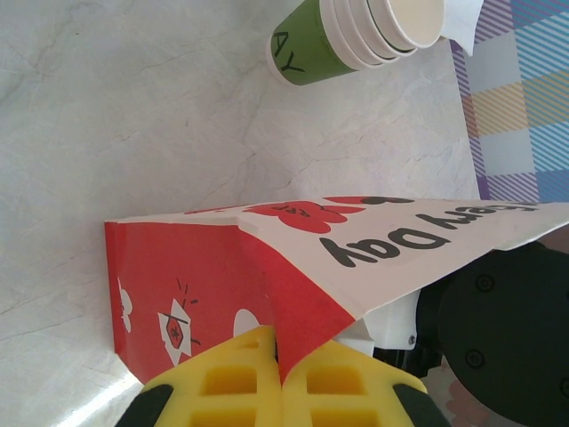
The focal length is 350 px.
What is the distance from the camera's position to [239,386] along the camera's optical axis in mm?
73

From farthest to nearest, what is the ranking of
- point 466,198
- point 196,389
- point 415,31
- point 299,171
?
point 466,198 > point 299,171 > point 415,31 > point 196,389

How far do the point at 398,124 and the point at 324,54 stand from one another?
0.820 ft

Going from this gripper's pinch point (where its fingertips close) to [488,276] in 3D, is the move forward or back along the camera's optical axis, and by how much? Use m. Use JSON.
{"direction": "forward", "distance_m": 0.033}

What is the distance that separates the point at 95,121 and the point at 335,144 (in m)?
0.27

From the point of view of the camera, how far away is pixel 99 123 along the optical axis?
27.3cm

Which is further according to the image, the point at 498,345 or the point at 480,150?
the point at 480,150

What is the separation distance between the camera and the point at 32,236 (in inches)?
9.70

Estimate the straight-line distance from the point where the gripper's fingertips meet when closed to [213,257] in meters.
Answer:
0.04

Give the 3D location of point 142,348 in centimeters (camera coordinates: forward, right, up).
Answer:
(21.0, -8.3, -8.1)

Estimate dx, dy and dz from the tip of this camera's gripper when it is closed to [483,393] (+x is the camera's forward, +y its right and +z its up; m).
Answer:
(0.026, 0.069, -0.027)

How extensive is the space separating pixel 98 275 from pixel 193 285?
7.00 inches

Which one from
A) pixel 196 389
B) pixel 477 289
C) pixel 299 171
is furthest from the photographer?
pixel 299 171

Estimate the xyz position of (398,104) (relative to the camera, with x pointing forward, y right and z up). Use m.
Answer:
(0.517, 0.177, 0.164)

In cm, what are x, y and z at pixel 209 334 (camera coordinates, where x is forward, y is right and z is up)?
(12.7, -2.6, -4.4)

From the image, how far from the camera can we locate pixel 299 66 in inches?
13.43

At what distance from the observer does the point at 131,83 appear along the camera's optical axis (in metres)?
0.29

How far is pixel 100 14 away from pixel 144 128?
0.09 metres

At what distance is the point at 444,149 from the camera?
60.1 centimetres

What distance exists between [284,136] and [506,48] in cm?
51.4

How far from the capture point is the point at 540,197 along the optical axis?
68.2 cm

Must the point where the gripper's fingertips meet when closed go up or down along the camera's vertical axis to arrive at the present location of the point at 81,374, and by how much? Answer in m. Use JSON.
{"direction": "down", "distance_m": 0.088}

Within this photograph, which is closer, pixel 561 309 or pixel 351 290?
pixel 351 290

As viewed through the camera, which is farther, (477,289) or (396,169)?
(396,169)

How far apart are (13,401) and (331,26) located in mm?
365

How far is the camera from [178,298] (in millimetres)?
149

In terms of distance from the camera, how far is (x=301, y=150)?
0.40 meters
